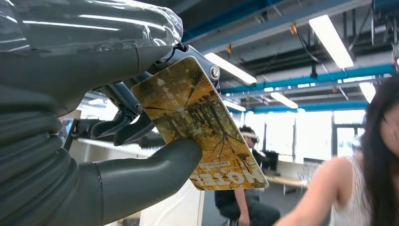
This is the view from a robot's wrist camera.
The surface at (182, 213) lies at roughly 572 millimetres from the camera.
